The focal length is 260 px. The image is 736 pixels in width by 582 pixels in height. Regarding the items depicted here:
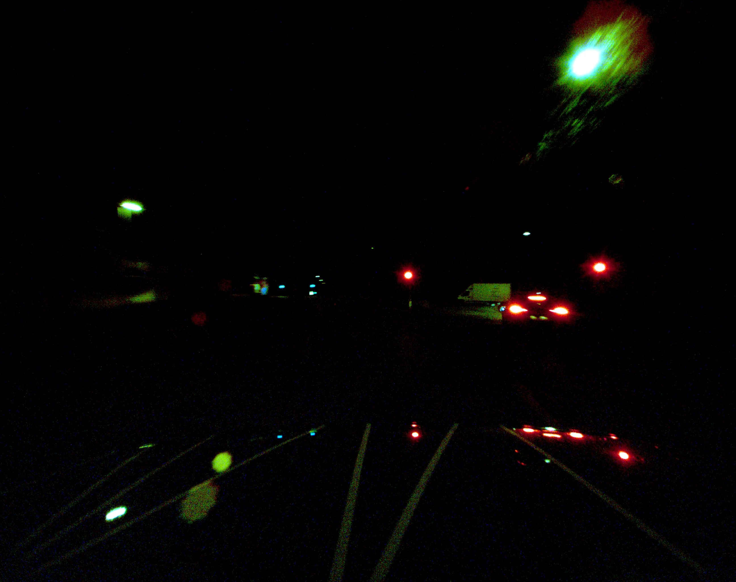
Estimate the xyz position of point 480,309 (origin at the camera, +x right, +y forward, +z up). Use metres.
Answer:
(13.87, 32.29, -1.98)

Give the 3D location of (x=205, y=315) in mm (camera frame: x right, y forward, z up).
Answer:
(-10026, 15768, -1308)

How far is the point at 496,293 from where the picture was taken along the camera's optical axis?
32.6 m

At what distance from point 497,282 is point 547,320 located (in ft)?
134

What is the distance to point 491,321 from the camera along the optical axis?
18394 millimetres

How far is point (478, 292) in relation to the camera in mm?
33777

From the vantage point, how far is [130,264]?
598 inches

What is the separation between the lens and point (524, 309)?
349 inches

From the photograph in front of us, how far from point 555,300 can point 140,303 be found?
51164 mm

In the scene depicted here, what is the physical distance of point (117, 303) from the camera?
44.5ft

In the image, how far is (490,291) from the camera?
33.0m

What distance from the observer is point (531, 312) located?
333 inches

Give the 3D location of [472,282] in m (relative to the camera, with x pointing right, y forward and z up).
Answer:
(18.81, 47.37, 2.12)

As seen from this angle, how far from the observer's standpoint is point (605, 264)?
56.3 meters
